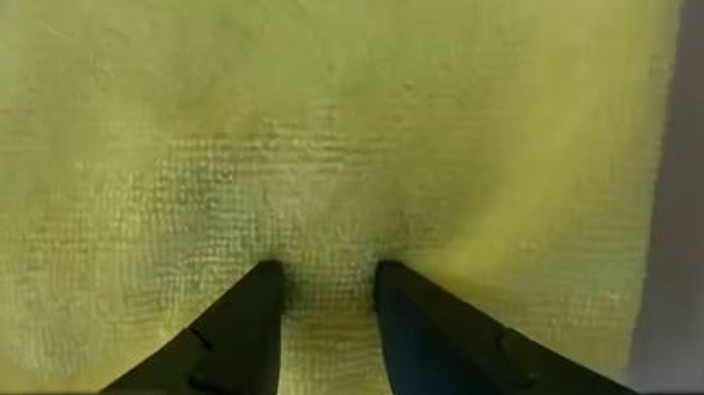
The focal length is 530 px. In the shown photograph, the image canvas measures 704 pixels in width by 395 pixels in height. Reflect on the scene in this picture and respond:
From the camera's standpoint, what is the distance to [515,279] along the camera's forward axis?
110 mm

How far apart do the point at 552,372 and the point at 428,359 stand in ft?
0.062

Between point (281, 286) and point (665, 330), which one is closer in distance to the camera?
point (281, 286)

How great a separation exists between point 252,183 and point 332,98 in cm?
2.3

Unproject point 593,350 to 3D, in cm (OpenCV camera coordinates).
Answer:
(4.9, 3.1, 11.5)

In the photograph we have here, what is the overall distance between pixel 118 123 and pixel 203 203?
2.3 centimetres

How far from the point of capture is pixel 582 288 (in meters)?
0.112

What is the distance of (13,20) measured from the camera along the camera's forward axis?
0.311ft

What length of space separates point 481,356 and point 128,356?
0.238ft

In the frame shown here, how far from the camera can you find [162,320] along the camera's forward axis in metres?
0.104

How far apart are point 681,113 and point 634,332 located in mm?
45

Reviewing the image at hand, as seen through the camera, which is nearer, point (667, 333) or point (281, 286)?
point (281, 286)

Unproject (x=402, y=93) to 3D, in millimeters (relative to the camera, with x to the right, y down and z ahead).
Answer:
(9, -20, 105)

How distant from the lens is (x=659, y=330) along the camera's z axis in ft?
0.381

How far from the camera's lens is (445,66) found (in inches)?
4.12

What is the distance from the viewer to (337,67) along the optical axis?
10.3cm

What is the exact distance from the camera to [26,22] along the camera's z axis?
0.312ft

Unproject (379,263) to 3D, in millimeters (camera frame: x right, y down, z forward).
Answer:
(5, 13, 108)

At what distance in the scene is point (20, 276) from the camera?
0.330 feet
